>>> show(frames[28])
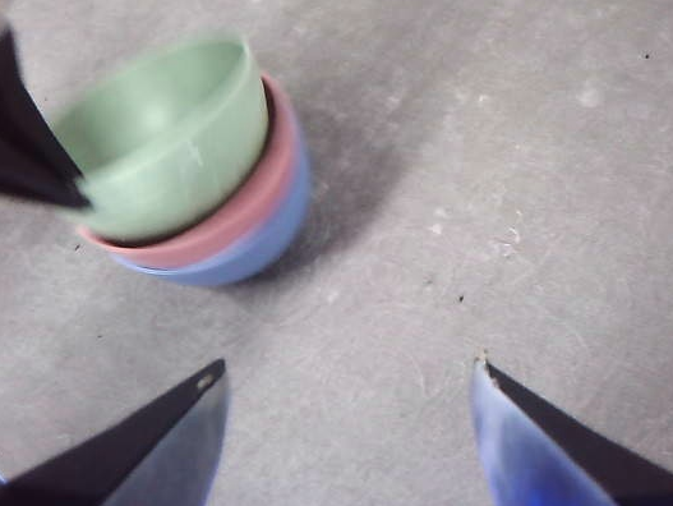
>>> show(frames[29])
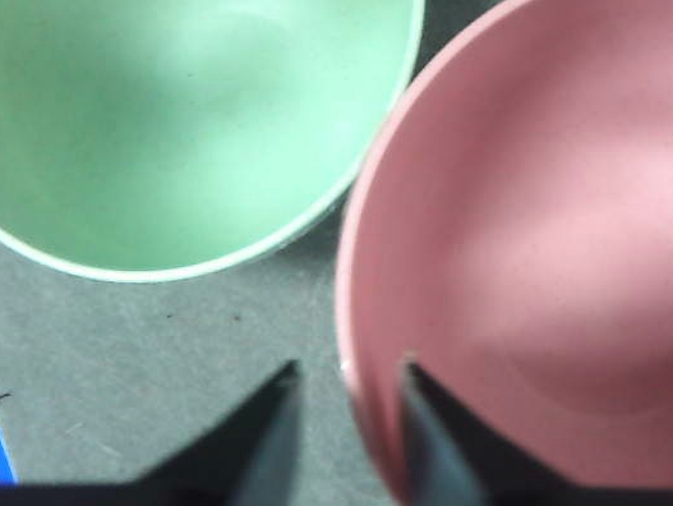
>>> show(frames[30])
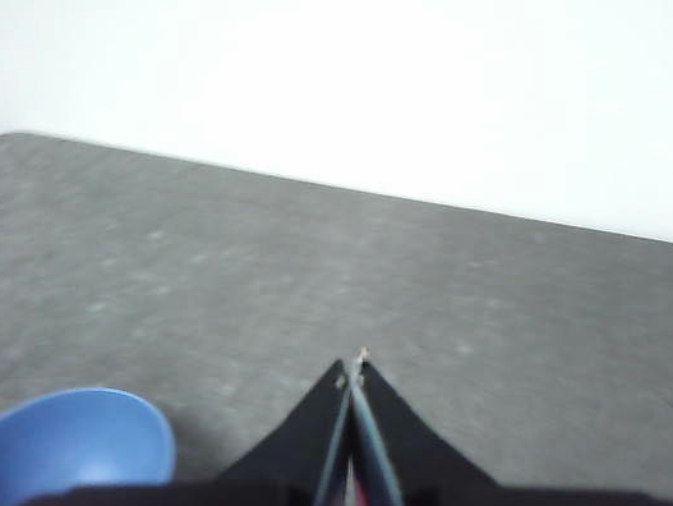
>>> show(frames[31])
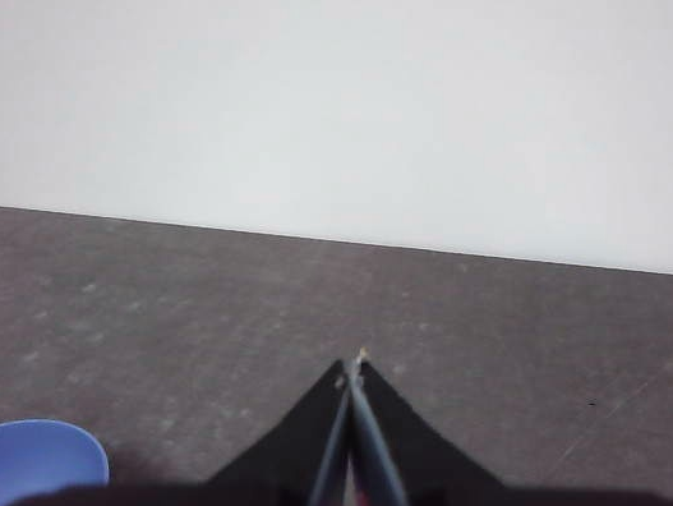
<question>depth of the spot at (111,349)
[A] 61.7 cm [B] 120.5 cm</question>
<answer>A</answer>
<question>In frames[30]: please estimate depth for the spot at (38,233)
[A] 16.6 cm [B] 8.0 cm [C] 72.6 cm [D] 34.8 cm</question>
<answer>C</answer>
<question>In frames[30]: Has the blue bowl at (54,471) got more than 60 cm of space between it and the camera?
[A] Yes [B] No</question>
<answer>B</answer>
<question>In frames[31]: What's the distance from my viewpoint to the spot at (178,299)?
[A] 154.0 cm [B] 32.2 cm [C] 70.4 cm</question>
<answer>C</answer>
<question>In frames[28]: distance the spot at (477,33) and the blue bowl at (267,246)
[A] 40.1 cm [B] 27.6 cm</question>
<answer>B</answer>
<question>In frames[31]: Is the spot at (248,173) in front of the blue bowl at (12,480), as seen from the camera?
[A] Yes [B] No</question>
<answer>B</answer>
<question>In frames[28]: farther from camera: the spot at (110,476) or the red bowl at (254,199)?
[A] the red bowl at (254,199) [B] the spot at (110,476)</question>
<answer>A</answer>
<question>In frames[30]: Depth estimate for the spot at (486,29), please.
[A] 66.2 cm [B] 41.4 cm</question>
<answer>A</answer>
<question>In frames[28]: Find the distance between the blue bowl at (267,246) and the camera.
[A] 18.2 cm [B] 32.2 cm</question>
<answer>B</answer>
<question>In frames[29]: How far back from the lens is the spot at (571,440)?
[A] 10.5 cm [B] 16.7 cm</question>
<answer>B</answer>
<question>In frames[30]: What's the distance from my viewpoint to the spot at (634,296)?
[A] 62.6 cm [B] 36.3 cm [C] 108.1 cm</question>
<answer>A</answer>
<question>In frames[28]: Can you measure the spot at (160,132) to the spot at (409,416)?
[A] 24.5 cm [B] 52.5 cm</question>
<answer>A</answer>
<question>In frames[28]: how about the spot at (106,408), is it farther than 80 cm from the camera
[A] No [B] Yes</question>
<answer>A</answer>
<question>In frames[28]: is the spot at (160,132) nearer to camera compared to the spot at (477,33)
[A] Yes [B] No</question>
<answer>A</answer>
